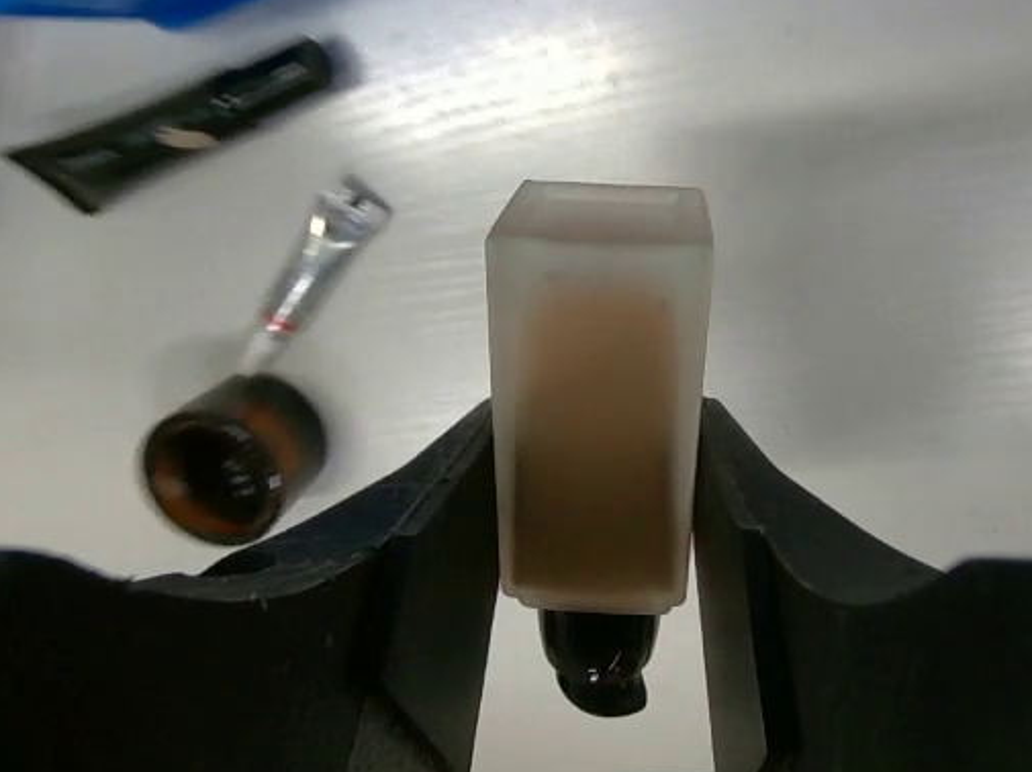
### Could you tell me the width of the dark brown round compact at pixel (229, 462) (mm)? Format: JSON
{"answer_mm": 52}

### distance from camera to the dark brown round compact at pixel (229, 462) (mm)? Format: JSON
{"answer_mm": 245}

